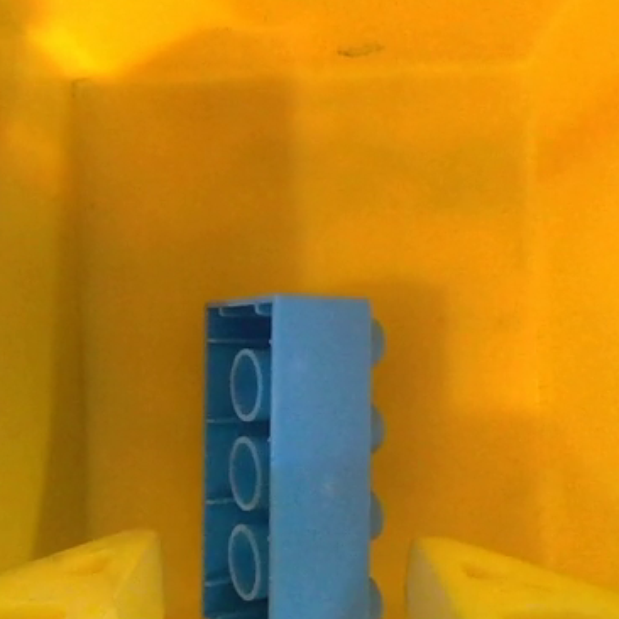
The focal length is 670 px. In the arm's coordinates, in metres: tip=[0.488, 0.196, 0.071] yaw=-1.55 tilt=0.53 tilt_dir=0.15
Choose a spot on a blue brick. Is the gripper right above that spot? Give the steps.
Blue brick: at (291, 484)
Going straight down, the gripper lands at: (293, 542)
Offset right in the picture ≈ -0.001 m
Offset up in the picture ≈ 0.009 m
Picture right, in the arm's axes = (cos(yaw), sin(yaw)) = (cos(-1.55), sin(-1.55)) = (0.021, -1.000)
Picture up, in the arm's axes = (-sin(yaw), cos(yaw)) = (1.000, 0.021)
Move = offset right × picture right + offset up × picture up = -0.001 × (0.021, -1.000) + 0.009 × (1.000, 0.021) = (0.009, 0.001) m
Goal = tip + move = (0.488, 0.196) + (0.009, 0.001) = (0.497, 0.197) m
Distance to move = √(0.009² + 0.001²) = 0.009 m
Lined up (within 0.02 m)? 0.009 < 0.02, so yes
